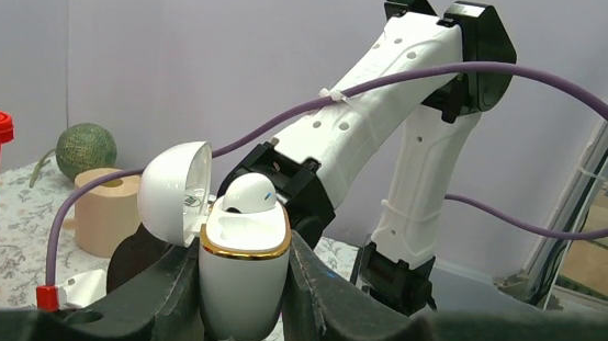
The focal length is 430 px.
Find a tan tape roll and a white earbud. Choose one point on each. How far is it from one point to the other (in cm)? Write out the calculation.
Tan tape roll: pixel (107, 214), depth ~ 63.8 cm
White earbud: pixel (250, 194), depth ~ 12.5 cm
Difference across the image ~ 21.4 cm
Depth difference = 63.8 - 12.5 = 51.3 cm
Distance = sqrt(difference across the image**2 + depth difference**2) = sqrt(21.4**2 + 51.3**2) = 55.6 cm
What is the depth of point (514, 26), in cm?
67.0
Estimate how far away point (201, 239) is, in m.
0.11
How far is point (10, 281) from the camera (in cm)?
58.3
